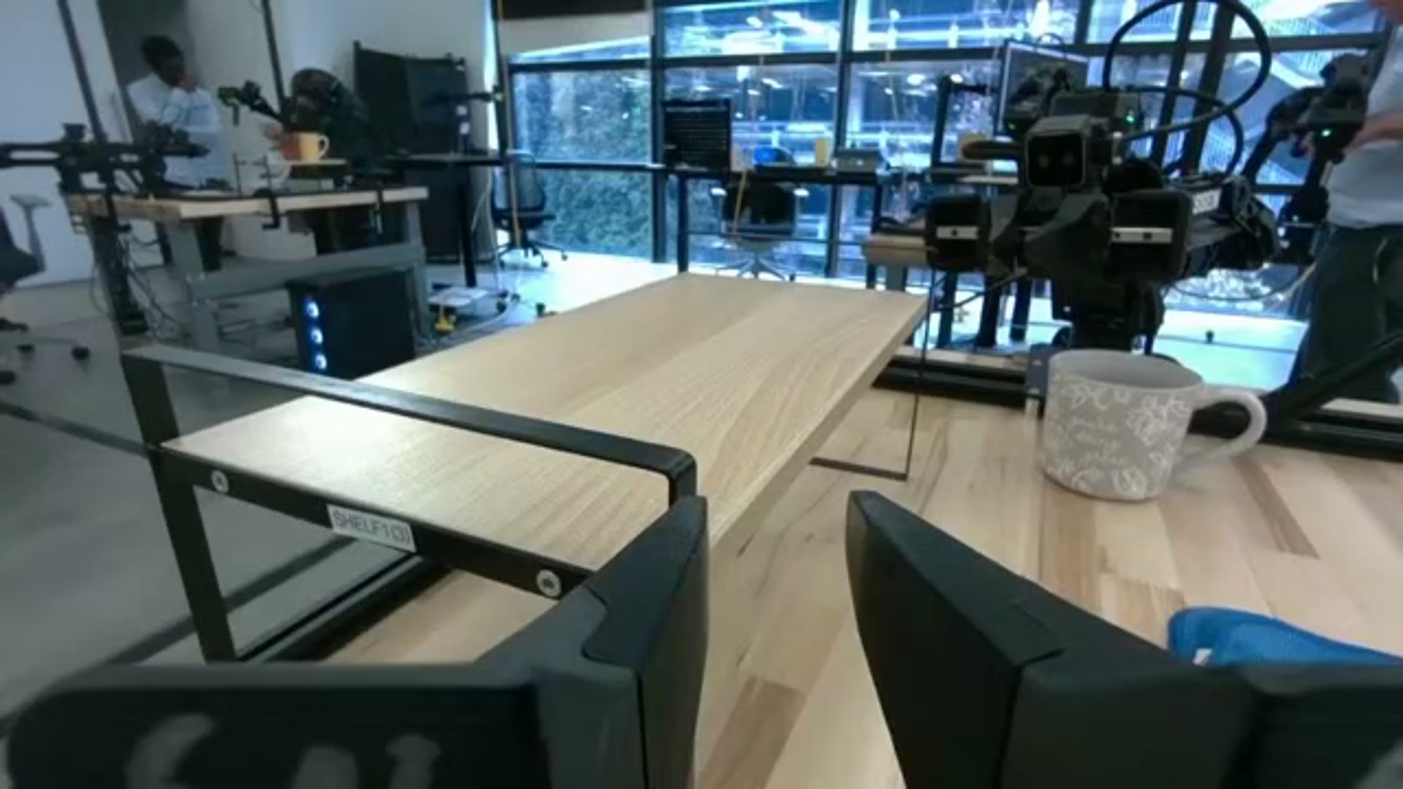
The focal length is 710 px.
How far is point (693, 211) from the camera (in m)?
4.087
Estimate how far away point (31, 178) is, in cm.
327.1
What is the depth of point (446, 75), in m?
3.792
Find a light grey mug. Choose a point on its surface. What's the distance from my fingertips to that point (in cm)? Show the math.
Where the fingertips would meet: pixel (774, 525), depth ≈ 11.0 cm
Light grey mug: pixel (1127, 397), depth ≈ 49.2 cm
Forward = object depth − fingertip depth = 49.2 − 11.0 = 38.2 cm
Right of the fingertips ≈ 28.2 cm
Down from the fingertips ≈ -2.2 cm
Distance = √(forward² + right² + down²) = √(38.2² + 28.2² + (-2.2)²) = 47.5 cm
